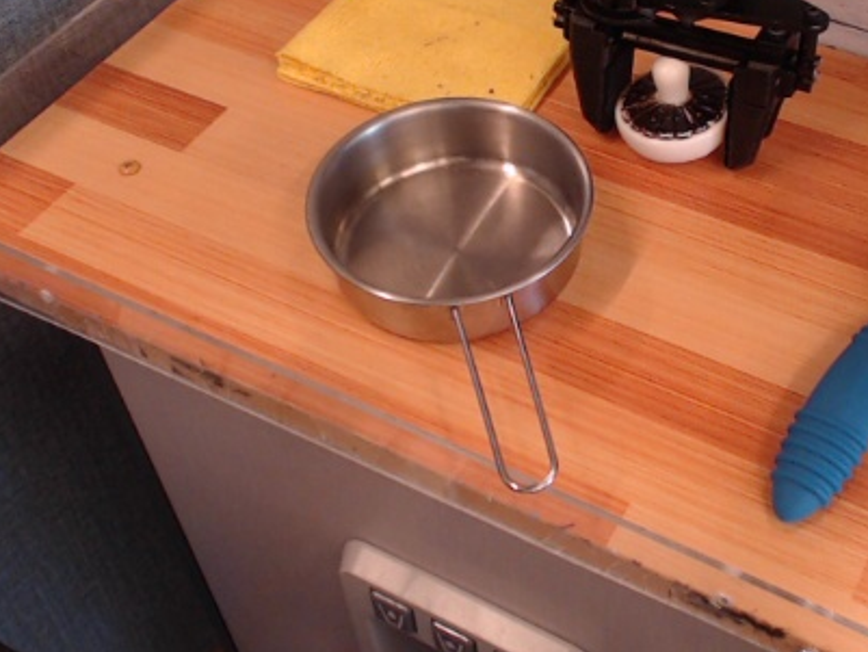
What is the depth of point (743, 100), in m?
0.468
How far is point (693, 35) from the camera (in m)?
0.476
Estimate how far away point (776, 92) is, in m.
0.467
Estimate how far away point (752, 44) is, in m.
0.473
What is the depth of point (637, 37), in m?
0.484
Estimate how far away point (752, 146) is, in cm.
48.1
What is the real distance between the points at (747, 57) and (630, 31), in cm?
4.6
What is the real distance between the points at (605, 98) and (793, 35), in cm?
7.8
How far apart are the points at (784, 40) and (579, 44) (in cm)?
7.6
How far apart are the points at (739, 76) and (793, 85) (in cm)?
2.0
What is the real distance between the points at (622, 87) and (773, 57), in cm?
7.8
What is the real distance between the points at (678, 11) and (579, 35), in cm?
4.3
